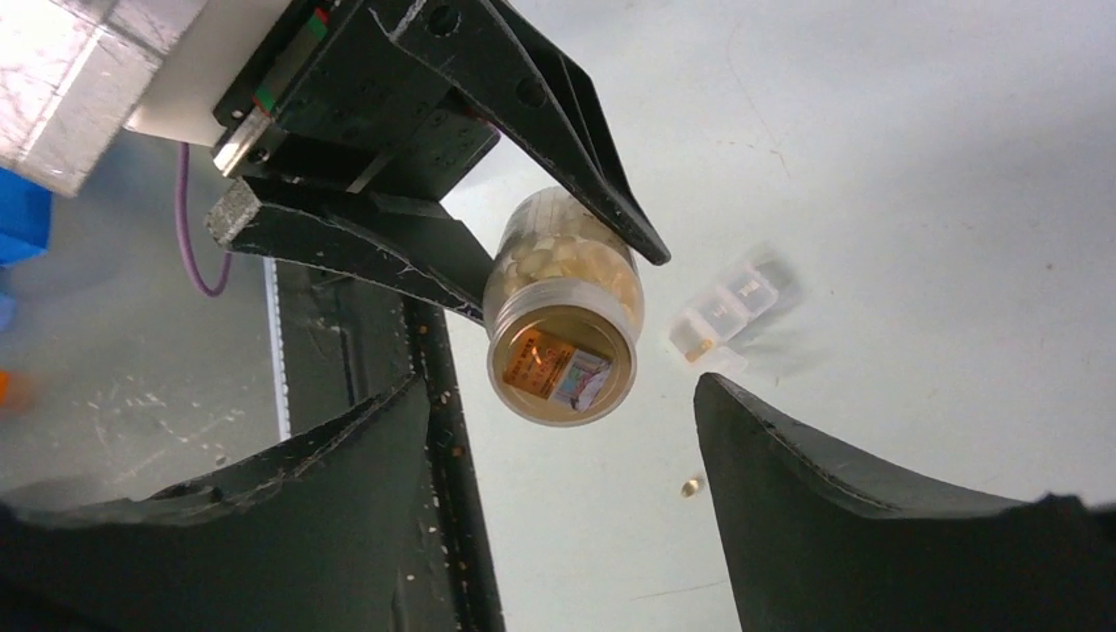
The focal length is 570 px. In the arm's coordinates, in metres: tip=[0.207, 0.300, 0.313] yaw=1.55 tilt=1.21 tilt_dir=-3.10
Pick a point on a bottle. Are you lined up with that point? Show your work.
Bottle: at (563, 290)
Where the gripper would land if lowered straight down: (562, 385)
Offset right in the image ≈ 0.002 m
Offset up in the image ≈ 0.024 m
Image right, in the arm's axes = (cos(yaw), sin(yaw)) = (cos(1.55), sin(1.55)) = (0.021, 1.000)
Image up, in the arm's axes = (-sin(yaw), cos(yaw)) = (-1.000, 0.021)
Move = offset right × image right + offset up × image up = 0.002 × (0.021, 1.000) + 0.024 × (-1.000, 0.021) = (-0.024, 0.003) m
New position = tip + move = (0.207, 0.300) + (-0.024, 0.003) = (0.183, 0.303) m
Distance to move = √((-0.024)² + 0.003²) = 0.024 m
Lined up (within 0.02 m)? 0.024 ≥ 0.02, so no
